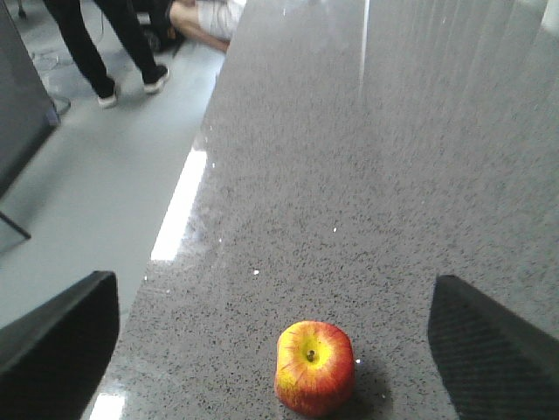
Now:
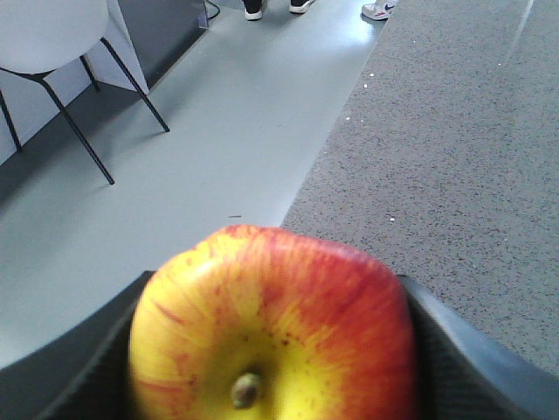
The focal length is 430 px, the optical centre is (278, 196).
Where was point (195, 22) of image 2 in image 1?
[43, 119]
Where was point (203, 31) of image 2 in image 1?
[55, 127]
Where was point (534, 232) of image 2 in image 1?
[400, 245]
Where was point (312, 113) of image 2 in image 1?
hidden
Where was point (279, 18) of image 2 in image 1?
[135, 100]
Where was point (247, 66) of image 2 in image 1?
[110, 152]
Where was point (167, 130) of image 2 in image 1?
[28, 237]
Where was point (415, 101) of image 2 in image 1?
[259, 143]
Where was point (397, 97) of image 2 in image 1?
[241, 143]
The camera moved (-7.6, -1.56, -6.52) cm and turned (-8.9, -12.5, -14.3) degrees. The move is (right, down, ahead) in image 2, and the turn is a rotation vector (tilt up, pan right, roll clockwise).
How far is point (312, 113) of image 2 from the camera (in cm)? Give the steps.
Same point in image 1: hidden, so can't triangulate
Depth ≈ 201.0 cm
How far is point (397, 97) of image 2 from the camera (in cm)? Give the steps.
Same point in image 1: (241, 143)
Lens distortion: small
With the camera's turn undone = (241, 143) rotated by (8.9, 12.5, 14.3) degrees = (358, 77)
Shift in x = 358 − 397 = -39 px
Pixels from centre = 358 − 278 = 80 px
Depth = (focal length × move right − pixels from centre × move ahead) / shift = (430 × (-7.6) − 80 × (-6.52)) / (-39) = (-3268 − (-521.6)) / (-39) = -2746.4 / (-39) = 70.4 cm
